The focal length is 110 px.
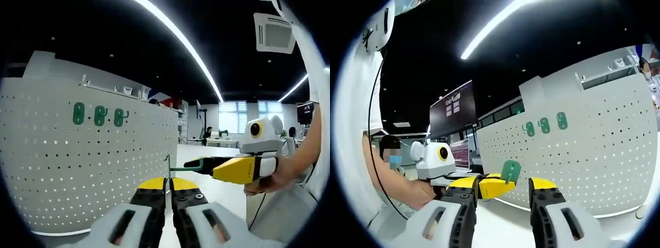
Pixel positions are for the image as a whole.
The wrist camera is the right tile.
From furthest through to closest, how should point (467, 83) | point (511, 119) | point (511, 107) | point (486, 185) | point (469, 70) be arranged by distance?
1. point (511, 107)
2. point (469, 70)
3. point (467, 83)
4. point (511, 119)
5. point (486, 185)

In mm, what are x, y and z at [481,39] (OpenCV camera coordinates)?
(-306, -1331, 1255)

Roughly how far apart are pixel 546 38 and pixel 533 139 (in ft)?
7.53

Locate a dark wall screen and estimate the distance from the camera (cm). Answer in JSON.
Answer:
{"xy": [451, 116], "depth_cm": 78.7}

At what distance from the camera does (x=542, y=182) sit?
0.297 feet

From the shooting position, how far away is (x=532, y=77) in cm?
277.8

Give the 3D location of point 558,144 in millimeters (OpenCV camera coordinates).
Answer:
(150, 44, 259)

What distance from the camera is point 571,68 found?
2094 mm

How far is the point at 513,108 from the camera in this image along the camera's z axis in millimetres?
3934

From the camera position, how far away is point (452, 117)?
0.78 metres

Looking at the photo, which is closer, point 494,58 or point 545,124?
point 545,124

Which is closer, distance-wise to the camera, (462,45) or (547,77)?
(462,45)

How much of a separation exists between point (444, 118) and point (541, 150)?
811mm

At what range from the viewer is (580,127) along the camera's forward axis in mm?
213

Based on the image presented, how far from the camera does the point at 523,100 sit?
119.82 inches

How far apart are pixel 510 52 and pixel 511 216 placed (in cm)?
247.0

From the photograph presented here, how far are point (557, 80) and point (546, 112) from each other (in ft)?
9.34

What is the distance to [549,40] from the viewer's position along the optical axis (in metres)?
1.53
